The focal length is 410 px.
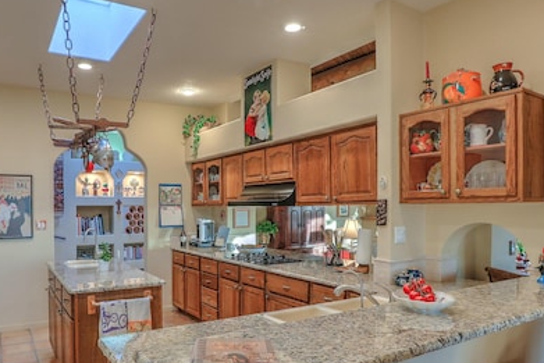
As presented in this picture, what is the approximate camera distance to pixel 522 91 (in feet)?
8.00

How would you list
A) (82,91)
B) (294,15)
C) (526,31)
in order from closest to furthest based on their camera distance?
(526,31) < (294,15) < (82,91)

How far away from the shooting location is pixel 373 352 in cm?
111

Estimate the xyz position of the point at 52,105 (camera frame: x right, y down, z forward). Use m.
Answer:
(-2.71, -0.94, 4.80)

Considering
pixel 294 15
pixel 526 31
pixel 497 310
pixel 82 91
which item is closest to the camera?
pixel 497 310

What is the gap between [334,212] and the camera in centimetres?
443

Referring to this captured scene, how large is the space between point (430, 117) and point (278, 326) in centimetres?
201

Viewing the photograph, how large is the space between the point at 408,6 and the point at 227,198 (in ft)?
9.41

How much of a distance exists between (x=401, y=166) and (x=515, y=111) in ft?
2.47

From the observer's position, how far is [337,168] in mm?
3576

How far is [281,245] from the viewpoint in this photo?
5.03m

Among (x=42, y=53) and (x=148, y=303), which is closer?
(x=148, y=303)

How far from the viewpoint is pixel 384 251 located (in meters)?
3.01

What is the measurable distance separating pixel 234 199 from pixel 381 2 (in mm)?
2679

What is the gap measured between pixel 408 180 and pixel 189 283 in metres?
3.11

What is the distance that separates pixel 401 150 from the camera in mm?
2992

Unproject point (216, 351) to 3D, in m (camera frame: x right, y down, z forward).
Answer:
(-0.15, 0.45, 1.03)

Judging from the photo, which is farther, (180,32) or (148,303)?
(180,32)

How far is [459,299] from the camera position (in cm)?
183

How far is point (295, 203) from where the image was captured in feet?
13.1

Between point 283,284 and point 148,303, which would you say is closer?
point 148,303

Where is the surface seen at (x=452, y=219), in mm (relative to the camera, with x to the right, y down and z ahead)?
(1272, 280, 3063)

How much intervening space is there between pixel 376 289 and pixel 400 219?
582 millimetres
